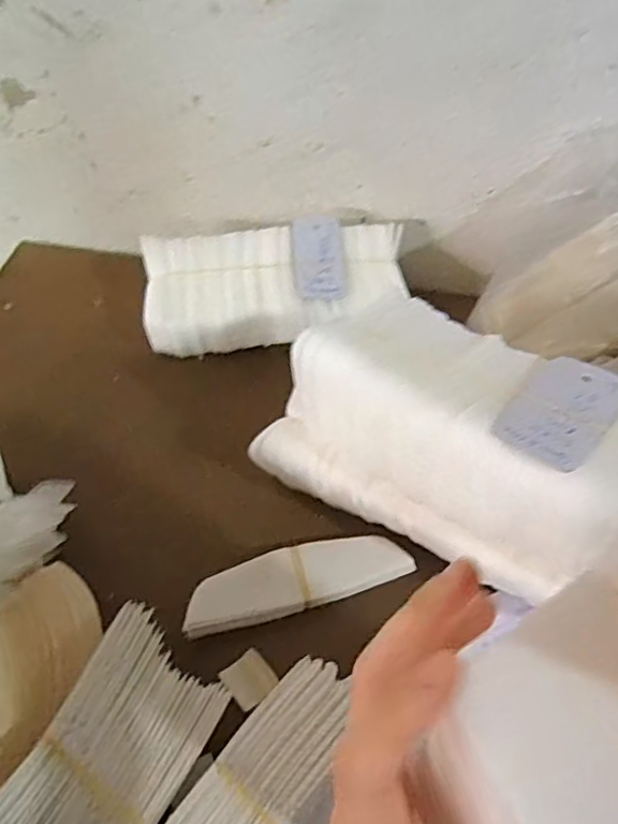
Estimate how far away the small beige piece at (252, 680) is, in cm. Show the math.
Edges: (231, 695), (269, 665)
True size ≈ 3.6 cm
Size in the image = sqrt((269 - 231)^2 + (695 - 665)^2) = 48 px
Focal length ≈ 630 px
Depth = focal length * true size / size in the image = 630 * 3.6 / 48 = 47.2 cm
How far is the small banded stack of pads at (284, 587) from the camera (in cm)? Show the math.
Edges: (182, 626), (411, 556)
True size ≈ 19.2 cm
Size in the image = sqrt((411 - 182)^2 + (626 - 556)^2) = 239 px
Depth = focal length * true size / size in the image = 630 * 19.2 / 239 = 50.6 cm
